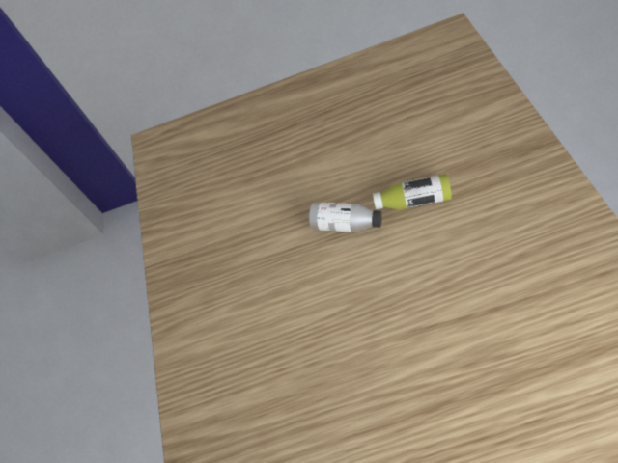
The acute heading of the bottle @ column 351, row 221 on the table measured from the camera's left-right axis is 12°.
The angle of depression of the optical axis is 55°.
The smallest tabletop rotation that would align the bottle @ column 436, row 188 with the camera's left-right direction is 5°.
